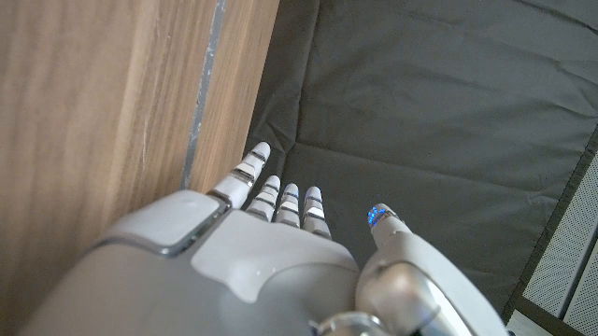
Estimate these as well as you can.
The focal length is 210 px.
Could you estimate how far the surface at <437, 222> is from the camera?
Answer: 53.3 centimetres
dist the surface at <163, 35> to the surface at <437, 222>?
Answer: 62.4 centimetres
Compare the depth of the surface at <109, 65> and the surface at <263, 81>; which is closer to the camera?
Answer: the surface at <109, 65>
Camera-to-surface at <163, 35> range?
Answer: 12.3 centimetres
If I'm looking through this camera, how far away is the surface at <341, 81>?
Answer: 45.2 centimetres
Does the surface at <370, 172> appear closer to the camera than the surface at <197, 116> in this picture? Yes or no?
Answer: no
